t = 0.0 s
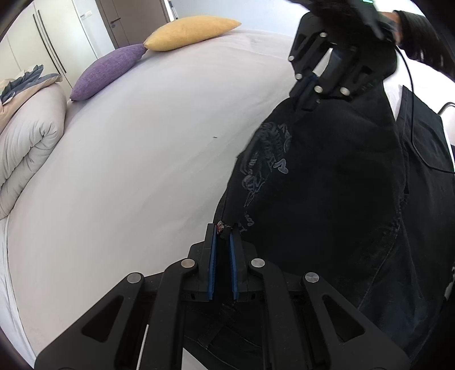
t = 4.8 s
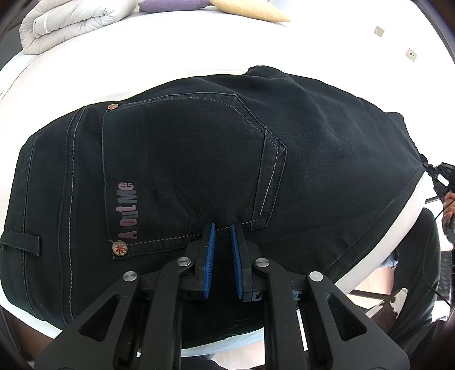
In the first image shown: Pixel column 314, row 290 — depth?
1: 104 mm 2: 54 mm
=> 2
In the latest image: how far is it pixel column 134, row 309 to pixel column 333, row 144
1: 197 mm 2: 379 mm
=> 1
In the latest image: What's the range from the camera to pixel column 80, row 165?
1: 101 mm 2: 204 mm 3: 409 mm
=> 1
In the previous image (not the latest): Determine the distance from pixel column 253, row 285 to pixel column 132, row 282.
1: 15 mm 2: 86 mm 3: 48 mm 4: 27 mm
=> 3
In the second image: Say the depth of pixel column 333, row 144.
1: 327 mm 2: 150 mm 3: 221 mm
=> 2
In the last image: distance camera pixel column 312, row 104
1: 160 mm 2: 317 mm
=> 1
